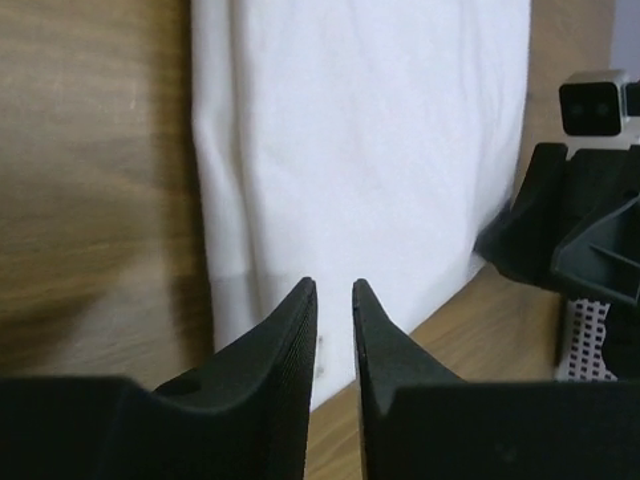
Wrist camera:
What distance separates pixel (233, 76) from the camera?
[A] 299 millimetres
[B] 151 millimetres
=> B
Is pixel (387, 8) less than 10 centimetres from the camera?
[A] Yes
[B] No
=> B
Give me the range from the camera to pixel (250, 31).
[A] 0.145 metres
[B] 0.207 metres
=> A
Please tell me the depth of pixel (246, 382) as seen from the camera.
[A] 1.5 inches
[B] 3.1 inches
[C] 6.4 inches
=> B
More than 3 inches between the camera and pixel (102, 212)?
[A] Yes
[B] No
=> A
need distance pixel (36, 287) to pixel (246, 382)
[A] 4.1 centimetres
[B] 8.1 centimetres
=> B
